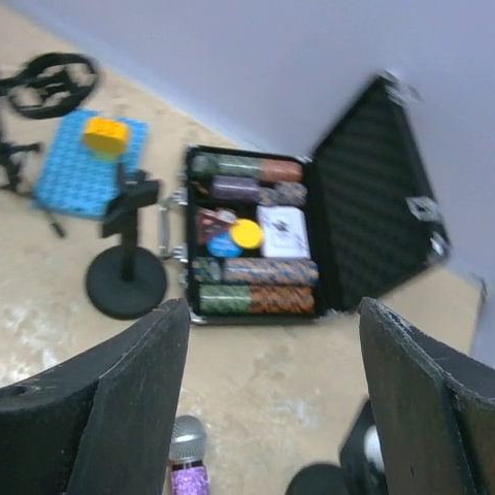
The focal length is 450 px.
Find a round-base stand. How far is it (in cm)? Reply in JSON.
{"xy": [125, 299], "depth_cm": 59.5}
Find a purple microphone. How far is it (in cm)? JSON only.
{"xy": [188, 474], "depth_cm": 49.4}
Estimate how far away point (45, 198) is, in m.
0.62
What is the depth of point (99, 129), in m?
0.63
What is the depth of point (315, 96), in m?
0.70
